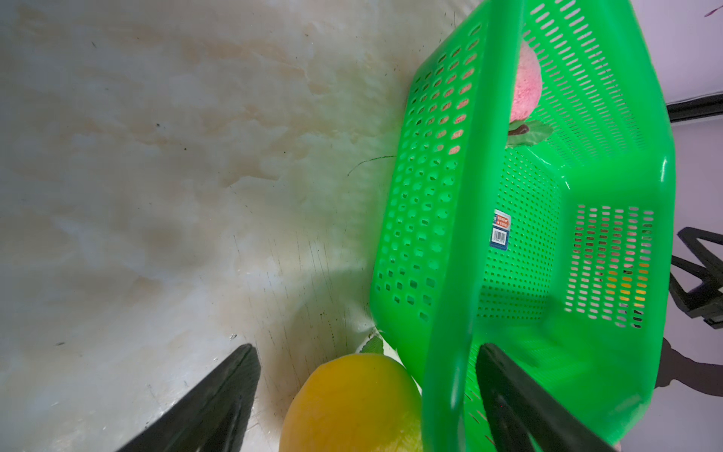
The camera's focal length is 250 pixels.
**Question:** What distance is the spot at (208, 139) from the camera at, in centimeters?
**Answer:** 12

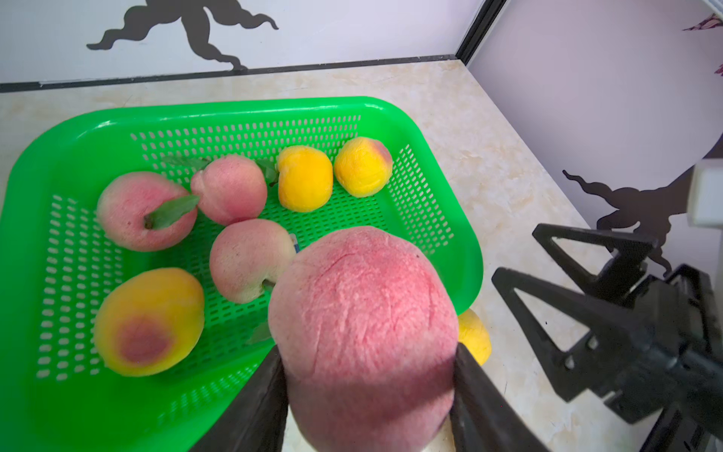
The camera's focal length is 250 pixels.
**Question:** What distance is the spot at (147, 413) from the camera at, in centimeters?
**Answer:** 19

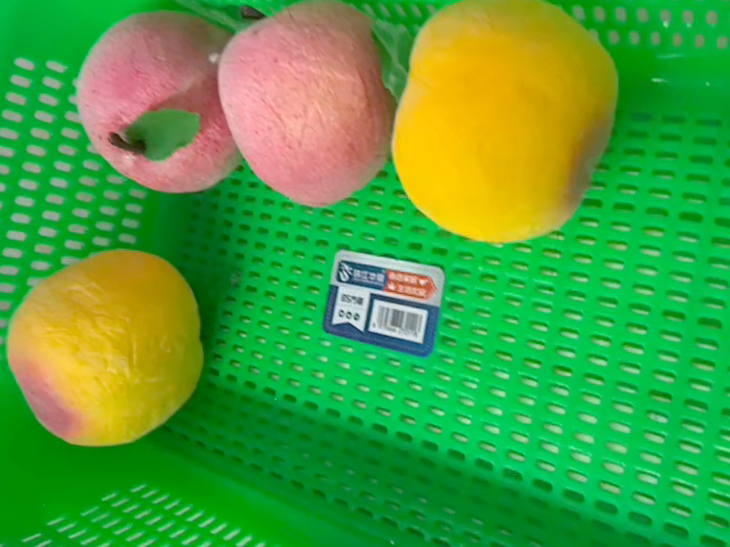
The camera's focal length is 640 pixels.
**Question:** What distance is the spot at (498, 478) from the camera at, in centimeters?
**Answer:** 25

